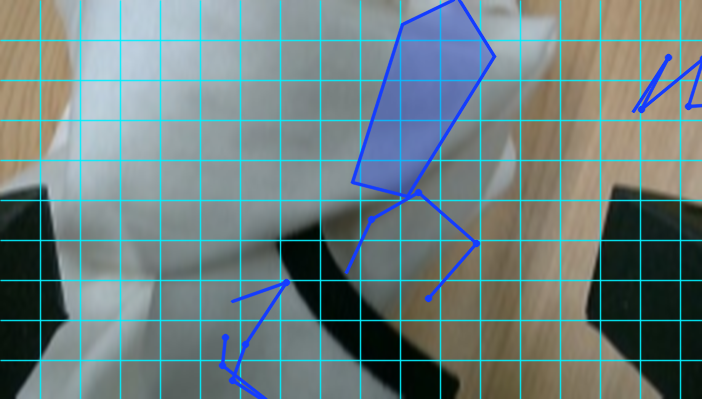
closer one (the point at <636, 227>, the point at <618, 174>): The point at <636, 227>
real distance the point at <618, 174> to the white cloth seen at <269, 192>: 8.8 cm
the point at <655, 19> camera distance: 15.2 cm
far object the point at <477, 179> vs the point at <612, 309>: The point at <477, 179>
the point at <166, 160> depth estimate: 9.4 cm
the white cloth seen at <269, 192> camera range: 10.0 cm
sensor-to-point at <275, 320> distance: 10.4 cm
